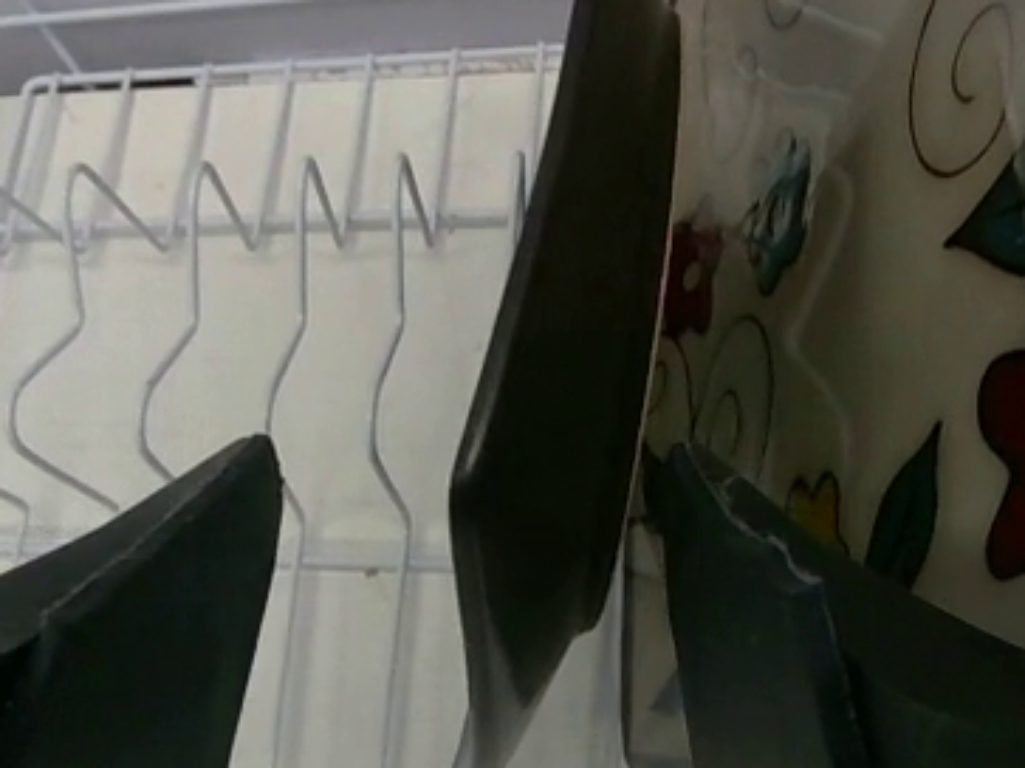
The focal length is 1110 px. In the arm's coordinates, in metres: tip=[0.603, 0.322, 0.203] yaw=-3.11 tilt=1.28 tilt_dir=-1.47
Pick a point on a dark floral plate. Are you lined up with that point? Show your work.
Dark floral plate: pixel (930, 328)
Going straight down, the gripper lands at: (618, 630)
Gap right in the image ≈ 0.064 m
Gap up in the image ≈ 0.023 m
Image right, in the arm's axes = (cos(yaw), sin(yaw)) = (cos(-3.11), sin(-3.11)) = (-1.000, -0.032)
Image up, in the arm's axes = (-sin(yaw), cos(yaw)) = (0.032, -1.000)
Move = gap right · image right + gap up · image up = 0.064 · (-1.000, -0.032) + 0.023 · (0.032, -1.000) = (-0.063, -0.025) m
New position = tip + move = (0.603, 0.322) + (-0.063, -0.025) = (0.540, 0.297) m
Length of the move = √((-0.063)² + (-0.025)²) = 0.068 m
Lined up (within 0.02 m)? 0.068 ≥ 0.02, so no
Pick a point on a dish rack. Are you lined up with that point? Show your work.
Dish rack: pixel (122, 218)
Going straight down, the gripper lands at: (618, 630)
Gap right in the image ≈ -0.169 m
Gap up in the image ≈ 0.141 m
Image right, in the arm's axes = (cos(yaw), sin(yaw)) = (cos(-3.11), sin(-3.11)) = (-1.000, -0.032)
Image up, in the arm's axes = (-sin(yaw), cos(yaw)) = (0.032, -1.000)
Move = gap right · image right + gap up · image up = -0.169 · (-1.000, -0.032) + 0.141 · (0.032, -1.000) = (0.174, -0.136) m
New position = tip + move = (0.603, 0.322) + (0.174, -0.136) = (0.777, 0.186) m
Length of the move = √(0.174² + (-0.136)²) = 0.221 m
Lined up (within 0.02 m)? 0.221 ≥ 0.02, so no
